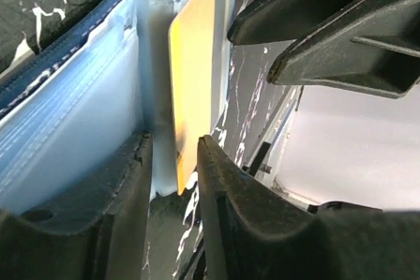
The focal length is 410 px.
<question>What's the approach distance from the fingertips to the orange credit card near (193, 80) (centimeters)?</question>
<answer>Approximately 1.6 cm.</answer>
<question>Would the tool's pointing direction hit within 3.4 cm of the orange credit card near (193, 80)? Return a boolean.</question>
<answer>True</answer>
